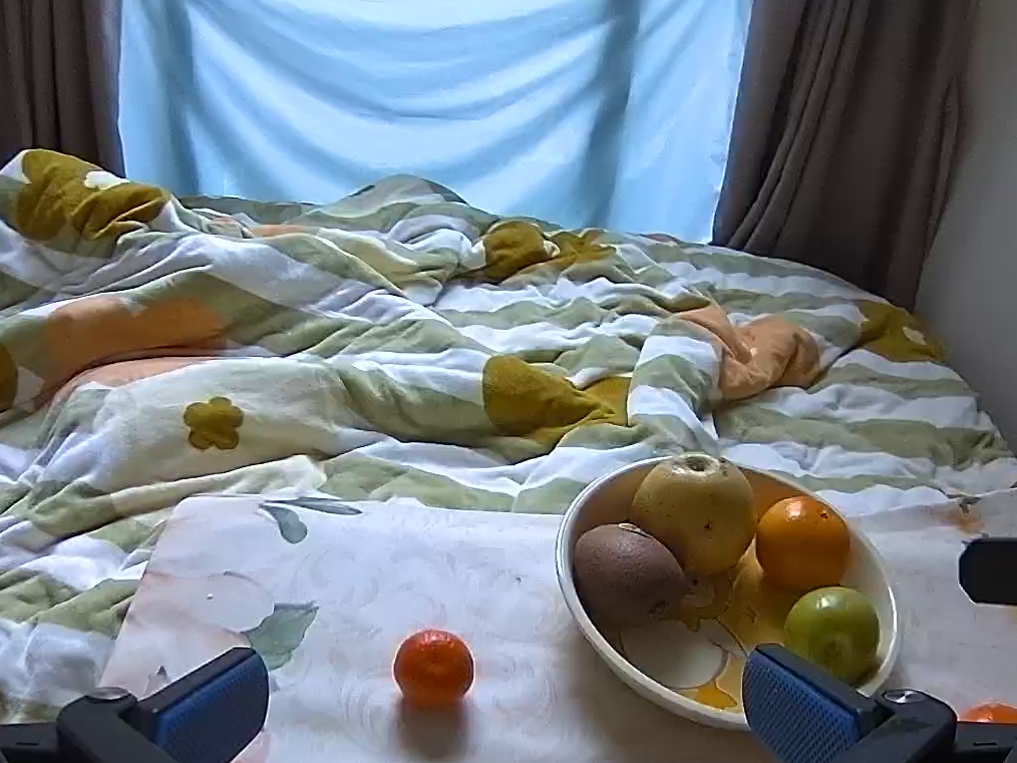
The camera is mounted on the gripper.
As the camera sees it, on which side, left or right, is the small tangerine @ column 434, row 667 free to be touched without a sideways swipe also catching the kiwi @ column 630, row 574? -> left
Suppose the yellow pear @ column 695, row 511 gets packed so it sits right over the small tangerine @ column 434, row 667. In the photo, does the yellow pear @ column 695, row 511 move right or left? -> left
If this photo were rotated a quarter turn counterclockwise, would the green apple @ column 832, row 629 end up below or above the kiwi @ column 630, row 574? -> above
